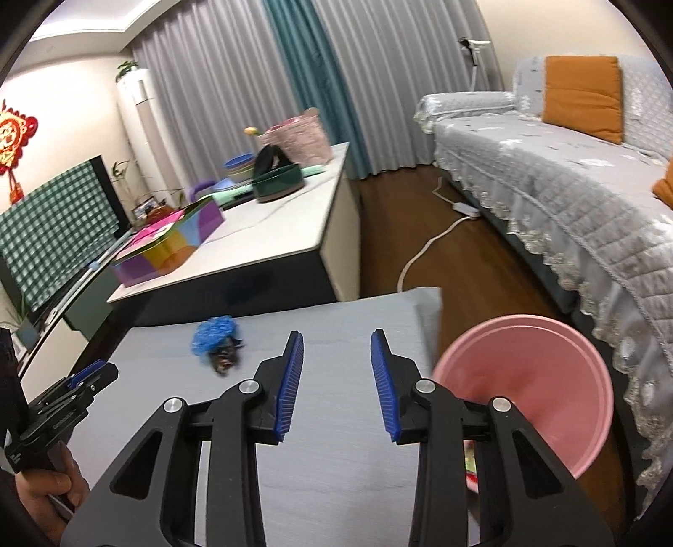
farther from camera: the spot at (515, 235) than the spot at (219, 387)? yes
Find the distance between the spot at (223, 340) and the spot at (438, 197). That's roughly 53.8 in.
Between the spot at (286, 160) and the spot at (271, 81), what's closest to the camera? The spot at (286, 160).
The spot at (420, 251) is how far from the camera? That's 38.3 in.
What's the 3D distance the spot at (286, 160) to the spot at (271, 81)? 61.2 in
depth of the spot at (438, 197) Its depth is about 53.2 in.
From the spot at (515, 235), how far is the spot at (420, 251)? My estimate is 15.2 in.
